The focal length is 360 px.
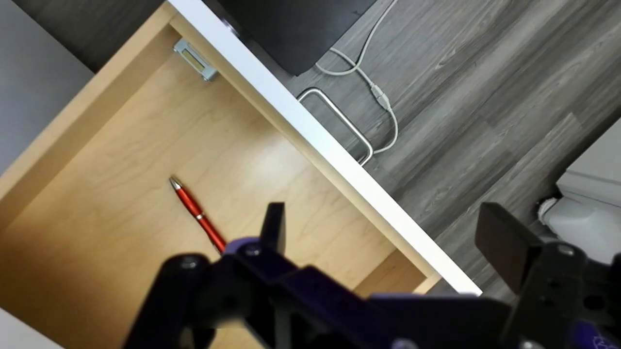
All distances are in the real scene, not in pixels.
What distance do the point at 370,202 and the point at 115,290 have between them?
31.9cm

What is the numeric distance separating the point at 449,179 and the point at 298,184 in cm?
91.7

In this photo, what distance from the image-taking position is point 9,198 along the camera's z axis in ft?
1.05

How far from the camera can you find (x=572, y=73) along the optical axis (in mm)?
1170

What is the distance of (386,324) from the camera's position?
7.5 centimetres

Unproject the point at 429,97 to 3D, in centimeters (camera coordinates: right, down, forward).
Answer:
(37.0, -25.0, 112.7)

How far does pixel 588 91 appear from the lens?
1195 millimetres

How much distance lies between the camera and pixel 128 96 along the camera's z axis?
0.36 metres

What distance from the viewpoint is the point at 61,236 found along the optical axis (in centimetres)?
39.6

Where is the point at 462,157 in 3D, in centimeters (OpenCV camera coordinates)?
(49.8, -6.3, 118.6)

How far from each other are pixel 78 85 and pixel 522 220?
1.42 metres

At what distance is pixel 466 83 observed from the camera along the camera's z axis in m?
1.13

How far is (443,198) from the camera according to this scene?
1.21 meters

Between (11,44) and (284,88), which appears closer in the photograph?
(284,88)

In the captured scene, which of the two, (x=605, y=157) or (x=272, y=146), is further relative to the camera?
(x=605, y=157)

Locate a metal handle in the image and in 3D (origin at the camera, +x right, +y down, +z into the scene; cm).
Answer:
(340, 115), at (8.7, -18.7, 109.7)

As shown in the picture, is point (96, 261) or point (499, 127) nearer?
point (96, 261)

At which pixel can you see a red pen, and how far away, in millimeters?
[198,214], 398 millimeters

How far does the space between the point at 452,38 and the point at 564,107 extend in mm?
472
